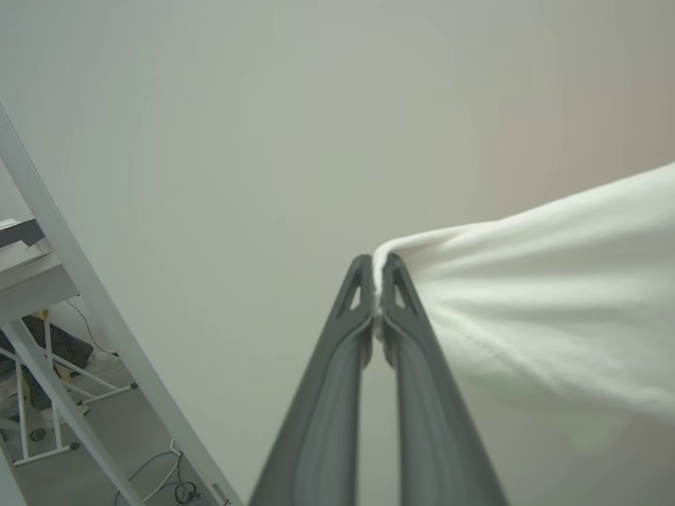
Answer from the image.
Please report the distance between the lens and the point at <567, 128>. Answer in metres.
Around 0.243 m.
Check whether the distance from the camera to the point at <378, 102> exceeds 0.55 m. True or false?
False.
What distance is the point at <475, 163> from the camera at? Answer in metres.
Around 0.259 m.
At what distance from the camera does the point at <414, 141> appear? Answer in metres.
Around 0.272 m.
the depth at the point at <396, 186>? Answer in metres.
Around 0.287 m.
